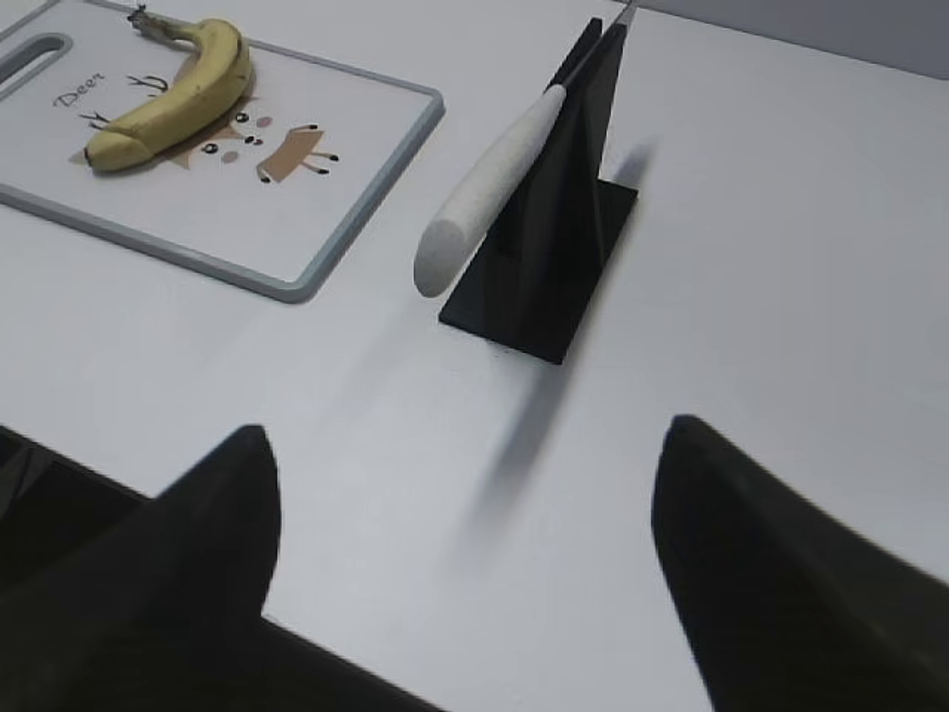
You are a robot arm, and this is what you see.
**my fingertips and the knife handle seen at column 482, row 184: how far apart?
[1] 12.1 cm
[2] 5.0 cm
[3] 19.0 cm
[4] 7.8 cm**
[3] 19.0 cm

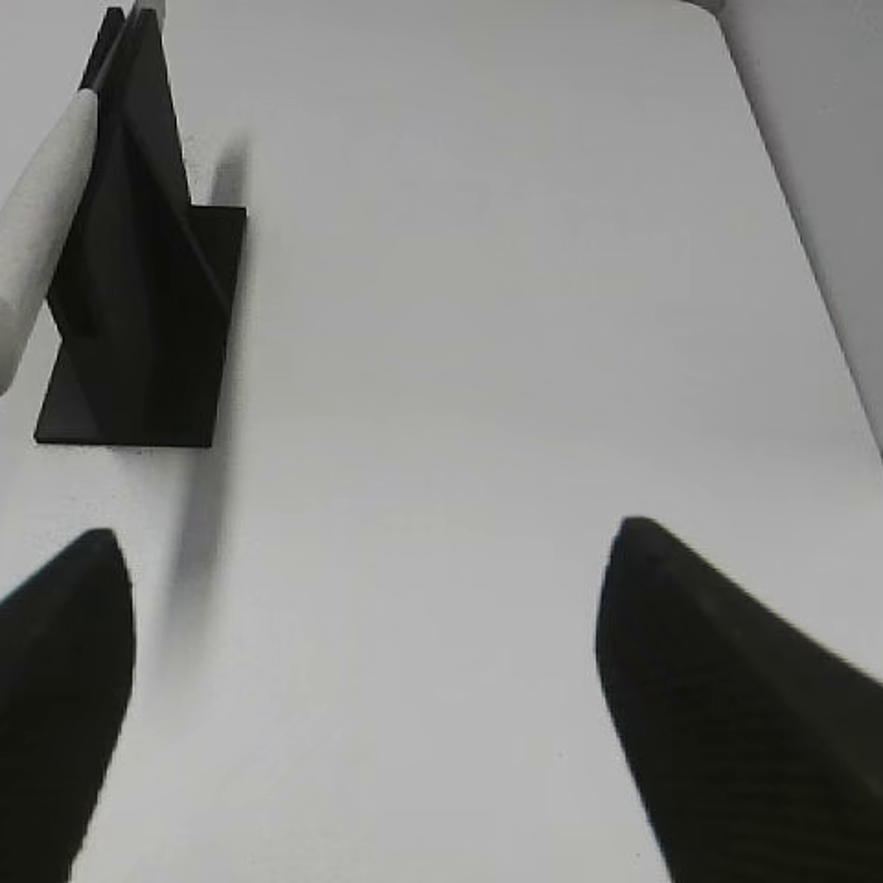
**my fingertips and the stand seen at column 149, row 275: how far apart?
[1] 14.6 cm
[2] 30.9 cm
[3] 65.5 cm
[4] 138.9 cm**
[2] 30.9 cm

